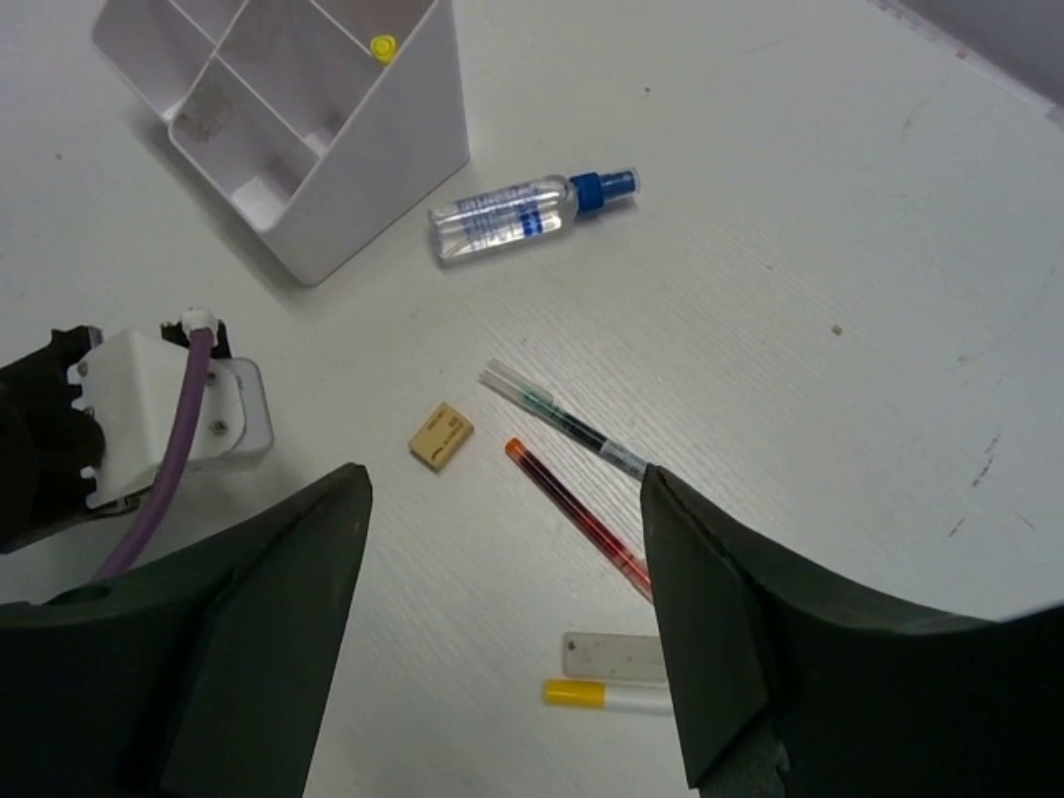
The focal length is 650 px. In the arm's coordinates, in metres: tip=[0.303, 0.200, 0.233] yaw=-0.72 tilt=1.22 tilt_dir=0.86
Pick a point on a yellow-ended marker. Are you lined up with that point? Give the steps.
Yellow-ended marker: at (559, 690)
Going straight down, the gripper lands at: (534, 571)
Offset right in the image ≈ 0.014 m
Offset up in the image ≈ -0.060 m
Image right, in the arm's axes = (cos(yaw), sin(yaw)) = (cos(-0.72), sin(-0.72)) = (0.752, -0.659)
Image up, in the arm's axes = (-sin(yaw), cos(yaw)) = (0.659, 0.752)
Move = offset right · image right + offset up · image up = 0.014 · (0.752, -0.659) + (-0.060) · (0.659, 0.752) = (-0.029, -0.054) m
Target = tip + move = (0.303, 0.200) + (-0.029, -0.054) = (0.274, 0.146) m
Length of the move = √((-0.029)² + (-0.054)²) = 0.061 m
Lined up (within 0.02 m)? 0.061 ≥ 0.02, so no
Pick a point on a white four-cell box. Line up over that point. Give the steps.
White four-cell box: at (386, 133)
Going straight down, the gripper lands at: (534, 571)
Offset right in the image ≈ -0.079 m
Offset up in the image ≈ 0.223 m
Image right, in the arm's axes = (cos(yaw), sin(yaw)) = (cos(-0.72), sin(-0.72)) = (0.752, -0.659)
Image up, in the arm's axes = (-sin(yaw), cos(yaw)) = (0.659, 0.752)
Move = offset right · image right + offset up · image up = -0.079 · (0.752, -0.659) + 0.223 · (0.659, 0.752) = (0.088, 0.220) m
Target = tip + move = (0.303, 0.200) + (0.088, 0.220) = (0.391, 0.420) m
Length of the move = √(0.088² + 0.220²) = 0.237 m
Lined up before moving (within 0.02 m)? 0.237 ≥ 0.02, so no
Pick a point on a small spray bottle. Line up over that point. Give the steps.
Small spray bottle: at (534, 208)
Going straight down, the gripper lands at: (534, 571)
Offset right in the image ≈ 0.000 m
Offset up in the image ≈ 0.214 m
Image right, in the arm's axes = (cos(yaw), sin(yaw)) = (cos(-0.72), sin(-0.72)) = (0.752, -0.659)
Image up, in the arm's axes = (-sin(yaw), cos(yaw)) = (0.659, 0.752)
Move = offset right · image right + offset up · image up = 0.000 · (0.752, -0.659) + 0.214 · (0.659, 0.752) = (0.141, 0.161) m
Target = tip + move = (0.303, 0.200) + (0.141, 0.161) = (0.444, 0.361) m
Length of the move = √(0.141² + 0.161²) = 0.214 m
Lined up before moving (within 0.02 m)? 0.214 ≥ 0.02, so no
